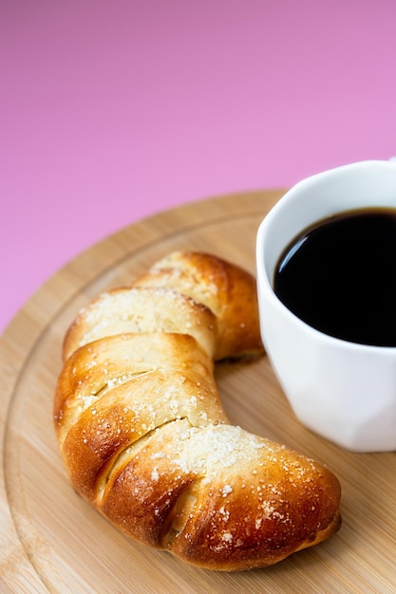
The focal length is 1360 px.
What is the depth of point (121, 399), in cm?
46.6
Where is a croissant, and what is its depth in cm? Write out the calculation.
Location: (182, 422)
Edge pixels: (117, 288), (254, 565)
Apparent span = sqrt((254 - 117)^2 + (565 - 288)^2) = 309 px
Real span ≈ 10.5 cm
Distance from the camera = focal length * real span / apparent span = 1360 * 10.5 / 309 = 46.2 cm
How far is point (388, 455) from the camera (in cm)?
49.5
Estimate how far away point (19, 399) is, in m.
0.523
